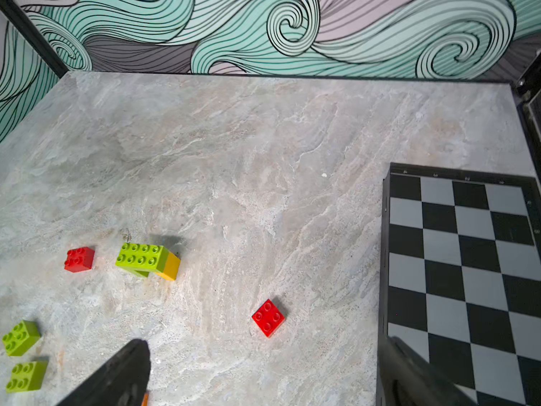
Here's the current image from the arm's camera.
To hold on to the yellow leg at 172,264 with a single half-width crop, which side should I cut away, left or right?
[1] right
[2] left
1
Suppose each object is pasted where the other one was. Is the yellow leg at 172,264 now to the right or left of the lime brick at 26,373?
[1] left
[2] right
1
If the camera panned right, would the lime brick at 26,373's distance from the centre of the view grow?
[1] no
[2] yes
2
